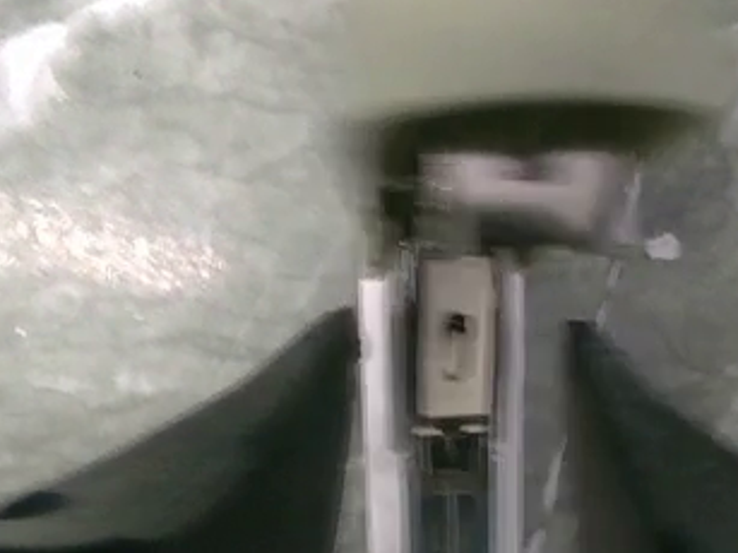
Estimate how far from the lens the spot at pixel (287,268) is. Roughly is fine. The depth is 7 inches.
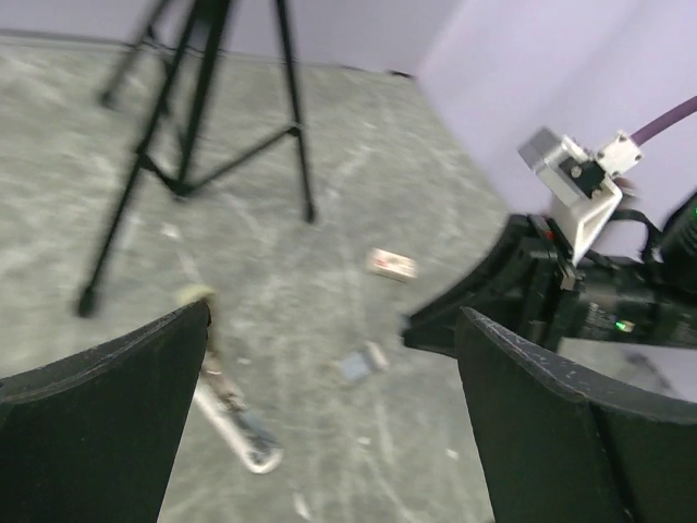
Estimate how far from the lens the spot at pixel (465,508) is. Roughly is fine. The depth is 17 inches.
